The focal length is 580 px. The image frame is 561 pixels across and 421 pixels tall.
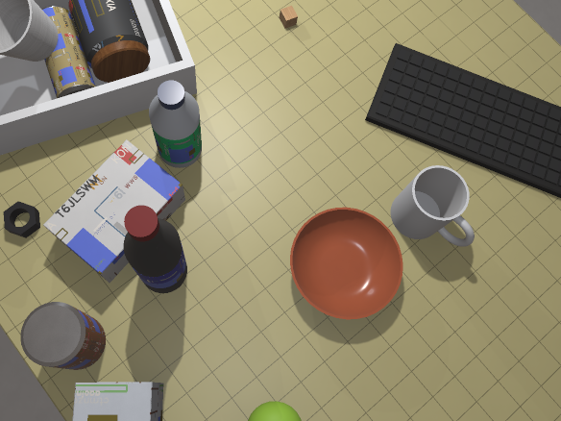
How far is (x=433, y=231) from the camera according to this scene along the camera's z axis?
750 mm

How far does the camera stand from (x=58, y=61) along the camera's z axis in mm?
751

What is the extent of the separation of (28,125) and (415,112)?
0.517 metres

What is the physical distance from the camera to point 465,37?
34.98 inches

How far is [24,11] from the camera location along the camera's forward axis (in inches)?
29.35

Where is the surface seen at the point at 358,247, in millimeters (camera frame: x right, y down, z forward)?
(102, 49, 772)

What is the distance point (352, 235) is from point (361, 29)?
1.049 feet

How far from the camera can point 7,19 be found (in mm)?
742

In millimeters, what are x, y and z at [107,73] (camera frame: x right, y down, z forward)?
(-231, -182, 769)

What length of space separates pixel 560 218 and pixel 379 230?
26.3 centimetres

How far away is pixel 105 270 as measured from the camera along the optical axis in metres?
0.677

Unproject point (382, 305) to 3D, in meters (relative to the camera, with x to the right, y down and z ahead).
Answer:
(0.124, 0.115, 0.719)

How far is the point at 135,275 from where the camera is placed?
2.415ft

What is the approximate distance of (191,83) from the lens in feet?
2.578

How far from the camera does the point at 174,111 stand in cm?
65.8
